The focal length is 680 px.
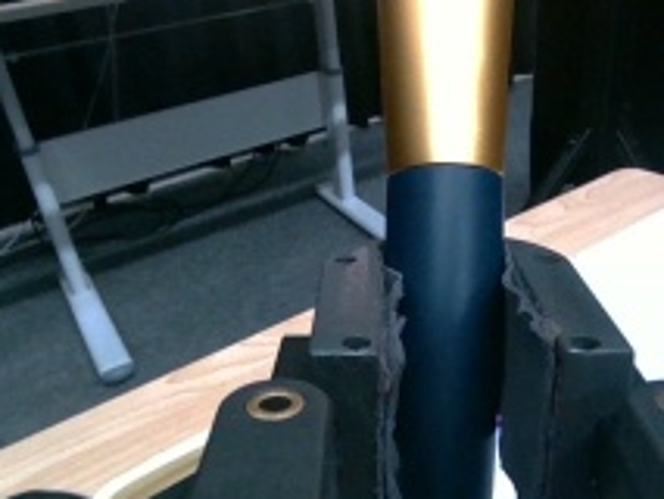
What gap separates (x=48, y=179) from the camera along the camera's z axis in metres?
1.543

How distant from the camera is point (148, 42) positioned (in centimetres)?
185.2

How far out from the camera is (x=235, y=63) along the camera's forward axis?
79.58 inches

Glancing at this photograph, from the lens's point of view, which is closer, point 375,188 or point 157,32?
point 157,32

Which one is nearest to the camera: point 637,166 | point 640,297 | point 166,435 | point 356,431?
point 356,431

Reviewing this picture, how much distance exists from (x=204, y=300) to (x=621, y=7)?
1.110 meters

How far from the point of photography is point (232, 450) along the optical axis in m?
0.062

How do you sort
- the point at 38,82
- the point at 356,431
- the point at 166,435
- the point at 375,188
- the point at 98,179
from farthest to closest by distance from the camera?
1. the point at 375,188
2. the point at 38,82
3. the point at 98,179
4. the point at 166,435
5. the point at 356,431

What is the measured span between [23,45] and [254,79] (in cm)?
63.4

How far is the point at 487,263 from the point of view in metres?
0.093

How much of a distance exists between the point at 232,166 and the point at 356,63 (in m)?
0.541

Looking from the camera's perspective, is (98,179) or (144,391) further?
(98,179)

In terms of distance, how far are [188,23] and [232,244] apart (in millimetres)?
614

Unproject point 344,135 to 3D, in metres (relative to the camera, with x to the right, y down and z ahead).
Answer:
(0.036, -0.300, 1.814)

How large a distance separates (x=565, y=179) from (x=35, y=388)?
4.093ft

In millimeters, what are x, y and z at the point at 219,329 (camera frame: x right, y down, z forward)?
(-250, 180, 1537)

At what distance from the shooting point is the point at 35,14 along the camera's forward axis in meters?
1.000

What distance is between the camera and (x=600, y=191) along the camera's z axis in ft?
1.979

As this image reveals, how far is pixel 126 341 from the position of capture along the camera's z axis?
1542mm

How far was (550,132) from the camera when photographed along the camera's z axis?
1525mm

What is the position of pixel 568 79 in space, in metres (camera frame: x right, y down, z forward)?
(0.514, -0.368, 1.449)

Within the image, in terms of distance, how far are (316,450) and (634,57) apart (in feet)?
4.950

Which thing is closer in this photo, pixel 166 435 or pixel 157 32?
pixel 166 435
